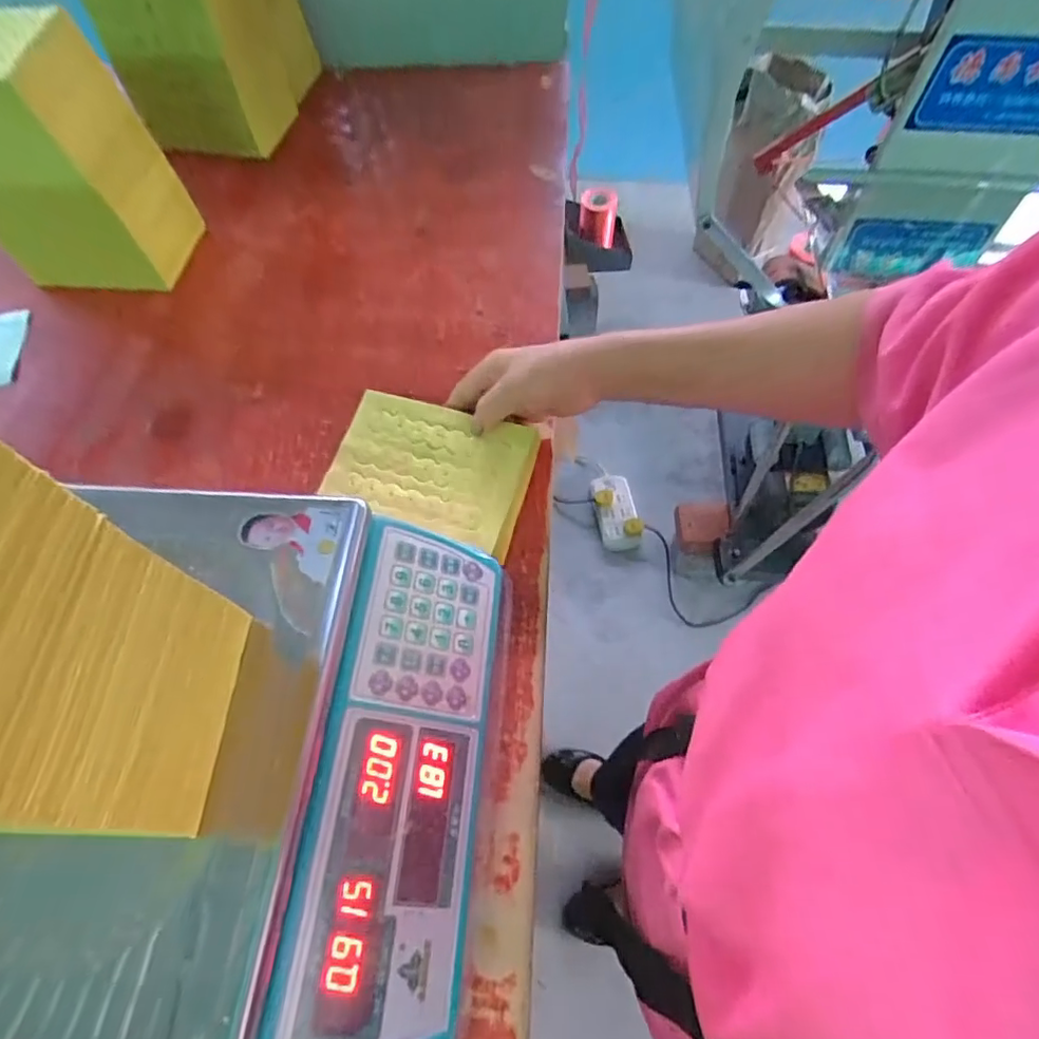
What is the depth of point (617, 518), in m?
1.498
